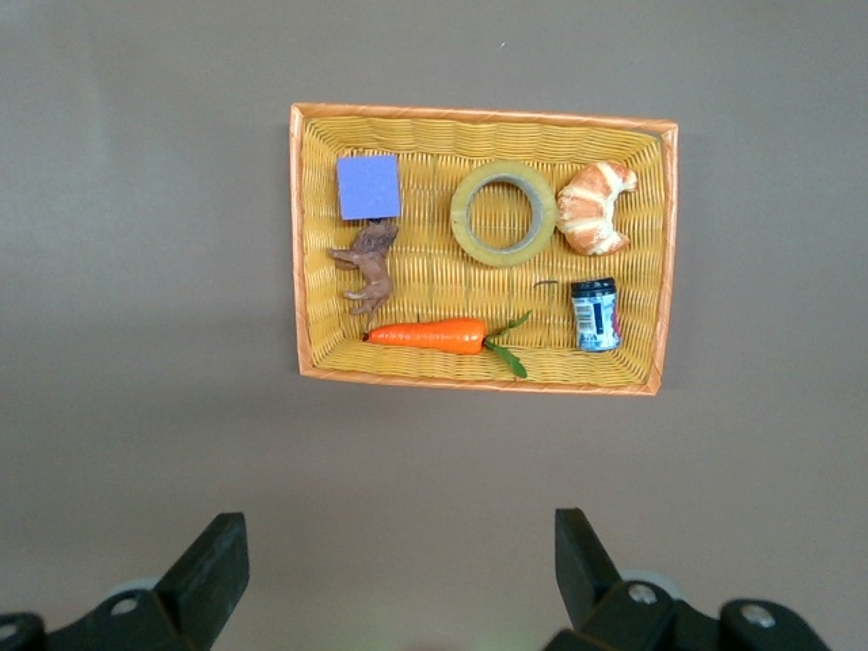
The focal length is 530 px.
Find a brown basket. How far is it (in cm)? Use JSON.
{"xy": [438, 143], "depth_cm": 56.2}
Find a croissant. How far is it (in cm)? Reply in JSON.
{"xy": [586, 200], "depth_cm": 55.0}
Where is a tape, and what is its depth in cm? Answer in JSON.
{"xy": [513, 172], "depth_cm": 54.1}
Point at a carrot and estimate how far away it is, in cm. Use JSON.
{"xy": [459, 335], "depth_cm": 58.6}
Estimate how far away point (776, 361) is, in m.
0.616
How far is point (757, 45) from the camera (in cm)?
56.6
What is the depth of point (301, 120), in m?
0.519
